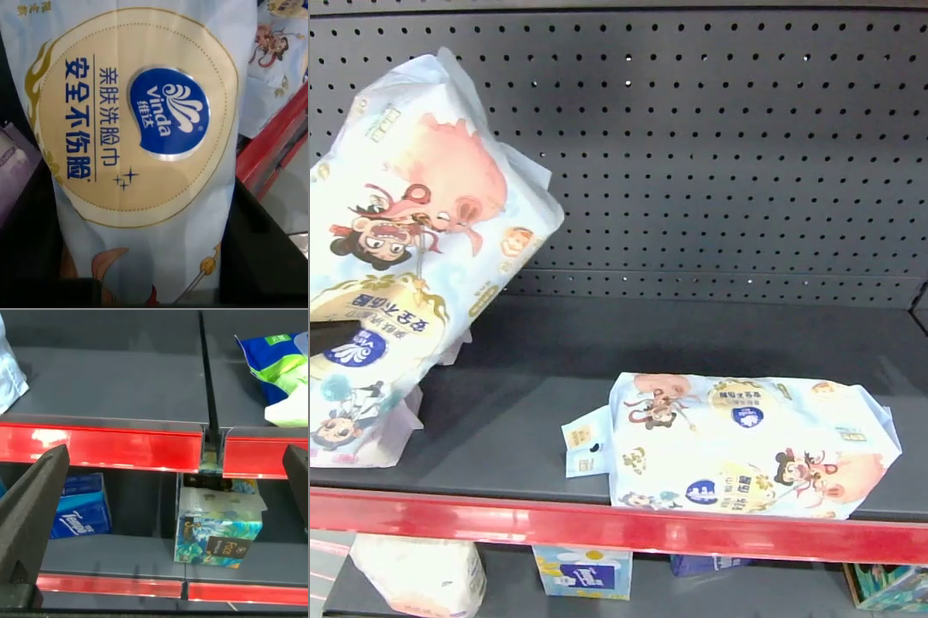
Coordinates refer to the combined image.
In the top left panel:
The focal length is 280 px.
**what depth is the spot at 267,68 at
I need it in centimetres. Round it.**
30 cm

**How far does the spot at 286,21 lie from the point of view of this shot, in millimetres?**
323 mm

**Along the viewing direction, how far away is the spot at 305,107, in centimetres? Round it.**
41 cm

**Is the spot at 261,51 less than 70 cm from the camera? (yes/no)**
yes

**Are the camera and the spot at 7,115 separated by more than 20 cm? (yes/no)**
yes

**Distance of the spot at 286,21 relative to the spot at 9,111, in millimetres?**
372 mm

